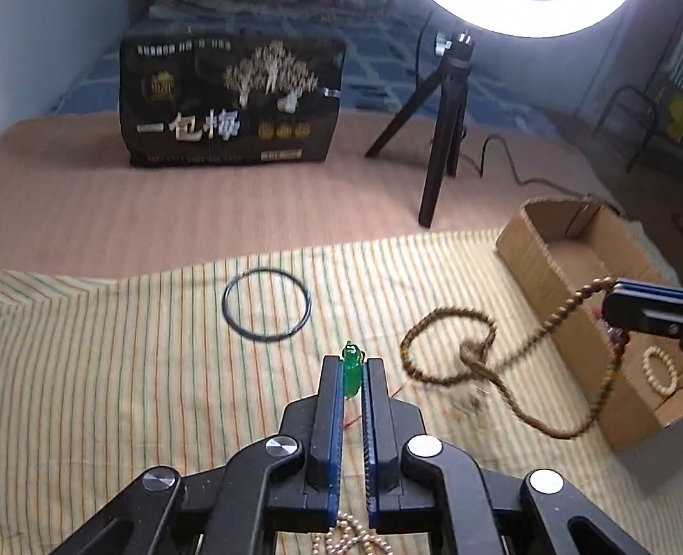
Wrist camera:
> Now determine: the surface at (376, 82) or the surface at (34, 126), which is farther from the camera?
The surface at (376, 82).
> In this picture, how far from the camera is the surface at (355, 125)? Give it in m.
Around 0.526 meters.
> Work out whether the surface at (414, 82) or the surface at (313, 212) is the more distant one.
The surface at (414, 82).
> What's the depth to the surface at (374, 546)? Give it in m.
Around 0.207 meters.
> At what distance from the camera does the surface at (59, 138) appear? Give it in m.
Around 0.389 meters.
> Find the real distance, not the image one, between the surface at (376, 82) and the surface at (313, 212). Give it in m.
Around 0.434 meters.
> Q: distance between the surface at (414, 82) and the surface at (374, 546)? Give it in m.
Around 0.789 meters.
